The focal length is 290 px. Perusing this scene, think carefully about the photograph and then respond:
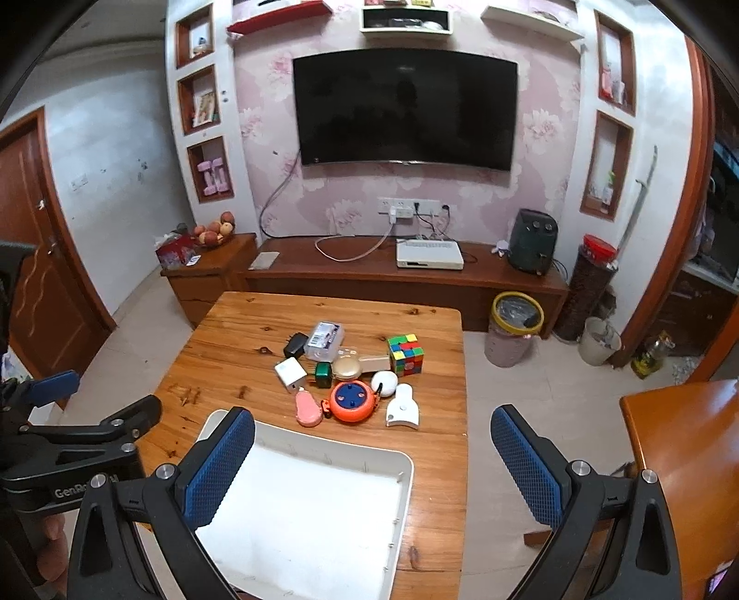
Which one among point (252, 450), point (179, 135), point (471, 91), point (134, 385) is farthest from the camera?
point (134, 385)

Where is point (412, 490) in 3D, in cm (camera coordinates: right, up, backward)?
(5.7, -24.2, -36.9)

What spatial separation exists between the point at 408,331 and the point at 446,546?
43.0 centimetres

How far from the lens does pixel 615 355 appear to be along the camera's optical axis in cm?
119.6

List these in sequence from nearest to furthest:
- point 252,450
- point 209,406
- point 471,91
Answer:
point 252,450, point 209,406, point 471,91

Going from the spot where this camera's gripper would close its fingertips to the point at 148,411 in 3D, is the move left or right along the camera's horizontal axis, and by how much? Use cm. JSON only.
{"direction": "left", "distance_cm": 12.6}

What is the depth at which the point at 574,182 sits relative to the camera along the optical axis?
1070 mm

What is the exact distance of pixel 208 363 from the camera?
0.551 m

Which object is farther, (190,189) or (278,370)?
(190,189)

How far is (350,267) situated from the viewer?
1335 millimetres

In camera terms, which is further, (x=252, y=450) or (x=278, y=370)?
(x=278, y=370)

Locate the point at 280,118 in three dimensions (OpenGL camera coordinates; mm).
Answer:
(-481, 1069, -1122)

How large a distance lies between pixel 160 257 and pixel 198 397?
3.787ft

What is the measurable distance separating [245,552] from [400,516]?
23.8 cm

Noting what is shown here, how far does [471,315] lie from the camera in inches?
55.41

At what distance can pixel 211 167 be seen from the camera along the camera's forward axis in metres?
1.256

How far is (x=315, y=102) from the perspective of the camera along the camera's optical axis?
1023 mm

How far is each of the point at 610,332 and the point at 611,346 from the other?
10.1 cm

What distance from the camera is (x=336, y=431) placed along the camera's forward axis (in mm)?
446

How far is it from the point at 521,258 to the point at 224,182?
166.5 centimetres

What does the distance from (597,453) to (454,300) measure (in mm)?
1049

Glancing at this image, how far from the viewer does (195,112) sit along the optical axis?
3.257ft

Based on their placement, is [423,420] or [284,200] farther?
[284,200]

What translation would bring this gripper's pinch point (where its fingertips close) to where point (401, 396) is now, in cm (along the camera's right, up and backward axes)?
(4.6, -8.2, -34.5)

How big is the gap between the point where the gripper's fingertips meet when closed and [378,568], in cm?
32.6

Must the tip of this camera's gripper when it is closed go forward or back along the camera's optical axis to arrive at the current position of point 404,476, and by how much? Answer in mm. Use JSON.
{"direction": "forward", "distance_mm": 225}

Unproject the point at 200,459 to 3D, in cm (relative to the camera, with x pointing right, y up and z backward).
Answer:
(-5.6, -4.2, -7.2)
